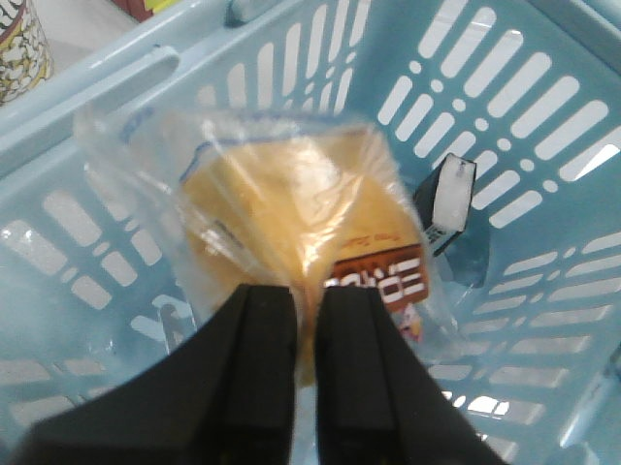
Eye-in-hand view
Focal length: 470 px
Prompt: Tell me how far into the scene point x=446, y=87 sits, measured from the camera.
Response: The depth is 31.0 cm.

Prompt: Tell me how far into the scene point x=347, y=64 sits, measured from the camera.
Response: The camera is 31.4 cm from point x=347, y=64.

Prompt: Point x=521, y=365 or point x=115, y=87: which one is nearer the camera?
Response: That's point x=115, y=87.

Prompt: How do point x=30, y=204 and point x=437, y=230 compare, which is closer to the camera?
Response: Closer: point x=30, y=204

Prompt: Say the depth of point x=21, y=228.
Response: Approximately 18.7 cm.

